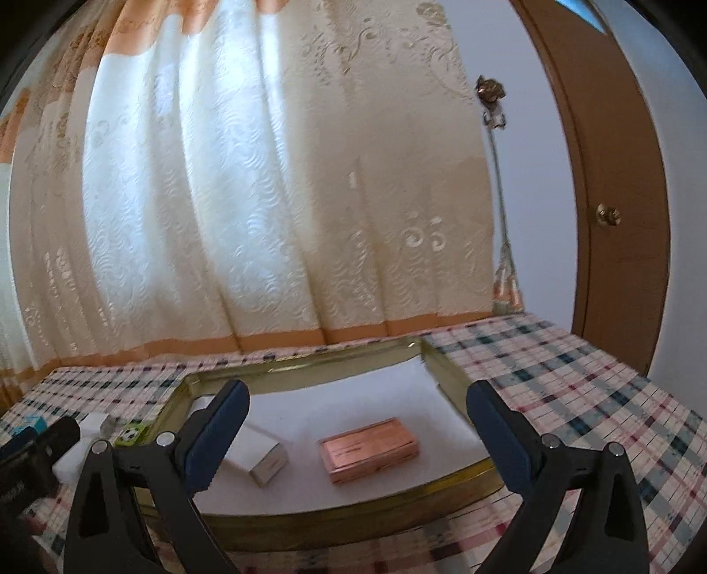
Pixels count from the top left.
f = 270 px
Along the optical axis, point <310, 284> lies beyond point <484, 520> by 29.6 cm.
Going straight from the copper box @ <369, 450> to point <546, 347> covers 30.6 cm.
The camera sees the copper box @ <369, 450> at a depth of 19.0 cm.
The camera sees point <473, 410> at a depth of 9.2 cm.
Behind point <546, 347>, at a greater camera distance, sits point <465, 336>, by 8.1 cm.
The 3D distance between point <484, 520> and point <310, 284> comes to 38.1 cm.
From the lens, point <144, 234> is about 37.4 cm away.
